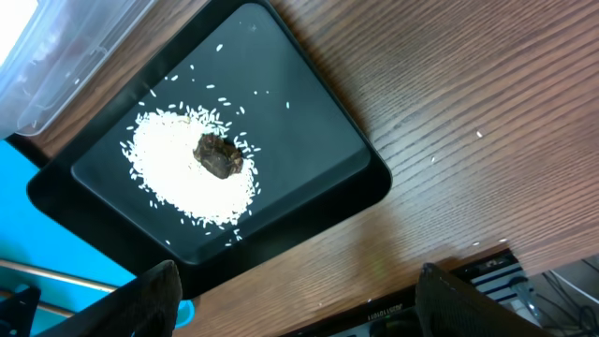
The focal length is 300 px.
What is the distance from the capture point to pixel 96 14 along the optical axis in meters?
0.205

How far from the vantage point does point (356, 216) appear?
0.310 m

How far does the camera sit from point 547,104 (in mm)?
240

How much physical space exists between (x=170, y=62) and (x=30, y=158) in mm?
184

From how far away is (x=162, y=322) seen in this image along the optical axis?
0.084 meters

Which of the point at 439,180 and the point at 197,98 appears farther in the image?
the point at 439,180

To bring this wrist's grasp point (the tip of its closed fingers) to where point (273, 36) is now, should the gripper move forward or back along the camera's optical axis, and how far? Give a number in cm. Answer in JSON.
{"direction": "forward", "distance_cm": 12.8}

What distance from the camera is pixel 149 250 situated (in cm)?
33.1

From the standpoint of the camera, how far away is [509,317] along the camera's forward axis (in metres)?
0.061

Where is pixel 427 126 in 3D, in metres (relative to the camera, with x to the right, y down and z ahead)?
(0.110, -0.034, 0.255)

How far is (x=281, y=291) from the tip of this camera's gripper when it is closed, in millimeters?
308

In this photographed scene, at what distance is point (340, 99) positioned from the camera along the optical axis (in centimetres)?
24.7

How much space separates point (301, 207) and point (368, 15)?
0.177 metres

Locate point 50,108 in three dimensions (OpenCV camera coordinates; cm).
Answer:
(-20.9, -5.0, 25.4)

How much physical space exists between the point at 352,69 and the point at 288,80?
0.050 m

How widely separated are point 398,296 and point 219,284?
205 millimetres

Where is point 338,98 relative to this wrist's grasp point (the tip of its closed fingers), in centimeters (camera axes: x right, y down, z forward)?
(3.4, -9.0, 15.2)

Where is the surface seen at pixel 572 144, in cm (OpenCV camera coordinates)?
(23.5, -1.9, 25.7)

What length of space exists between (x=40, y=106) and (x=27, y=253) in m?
0.214

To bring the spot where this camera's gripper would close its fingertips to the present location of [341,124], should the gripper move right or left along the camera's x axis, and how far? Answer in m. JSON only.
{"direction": "right", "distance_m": 0.038}

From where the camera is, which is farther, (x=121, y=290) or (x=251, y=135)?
(x=251, y=135)

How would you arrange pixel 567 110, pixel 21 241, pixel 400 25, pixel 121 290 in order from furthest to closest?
pixel 21 241, pixel 567 110, pixel 400 25, pixel 121 290

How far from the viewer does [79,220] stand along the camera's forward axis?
28.8 centimetres

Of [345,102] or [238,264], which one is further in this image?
[238,264]

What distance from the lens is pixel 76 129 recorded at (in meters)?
0.272

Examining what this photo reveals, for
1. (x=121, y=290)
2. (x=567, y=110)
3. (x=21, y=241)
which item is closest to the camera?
(x=121, y=290)

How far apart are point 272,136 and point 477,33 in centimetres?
17.3
